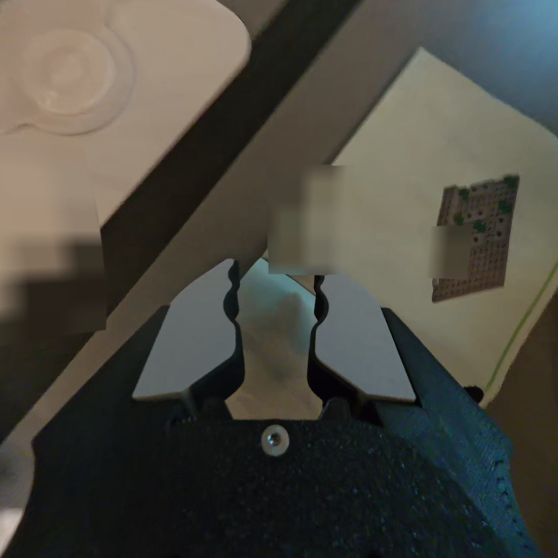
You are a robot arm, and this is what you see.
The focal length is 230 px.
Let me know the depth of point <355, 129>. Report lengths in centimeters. 17.3 cm.
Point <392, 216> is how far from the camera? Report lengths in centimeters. 16.6 cm.
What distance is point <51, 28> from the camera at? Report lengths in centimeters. 16.7 cm.
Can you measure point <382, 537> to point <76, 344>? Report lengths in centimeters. 19.4 cm.
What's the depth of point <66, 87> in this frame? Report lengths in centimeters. 16.2 cm.
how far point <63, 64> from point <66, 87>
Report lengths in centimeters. 1.7 cm.
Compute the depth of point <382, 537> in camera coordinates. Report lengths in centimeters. 3.8 cm.
